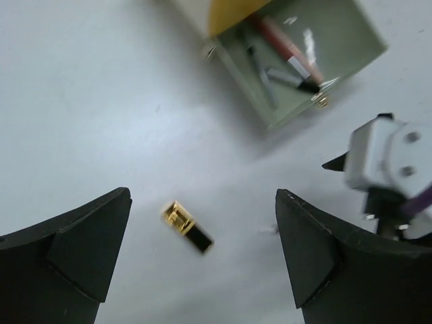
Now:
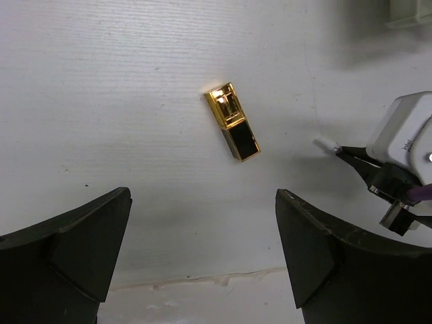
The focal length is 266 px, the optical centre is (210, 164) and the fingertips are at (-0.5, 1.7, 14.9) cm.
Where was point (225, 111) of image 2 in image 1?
[178, 221]
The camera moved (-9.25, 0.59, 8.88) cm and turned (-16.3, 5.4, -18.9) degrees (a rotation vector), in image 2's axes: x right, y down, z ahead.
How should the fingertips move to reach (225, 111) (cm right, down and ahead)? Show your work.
Match in image 1: (178, 221)
Lens distortion: small
Without the rotation = (178, 221) rotated by (16.3, -5.4, 18.9) degrees = (149, 128)
Shift in x = 149 - 225 = -76 px
Pixels from centre = 149 - 210 = -61 px
Depth = (focal length × move right - pixels from centre × move ahead) / shift = (266 × (-9.25) - (-61) × 8.88) / (-76) = (-2460.5 - (-541.68)) / (-76) = -1918.82 / (-76) = 25.2 cm
Right of the camera = (x - centre x) × depth / focal length = (225 - 210) × 25.2 / 266 = 1.4 cm
Down from the camera = (y - centre y) × depth / focal length = (111 - 164) × 25.2 / 266 = -5.0 cm
Offset = (right, down, depth) - fingertips = (1.4, -5.0, 25.2) - (-0.5, 1.7, 14.9) = (1.9, -6.7, 10.3) cm
Would closing now pinch that exact spot? no
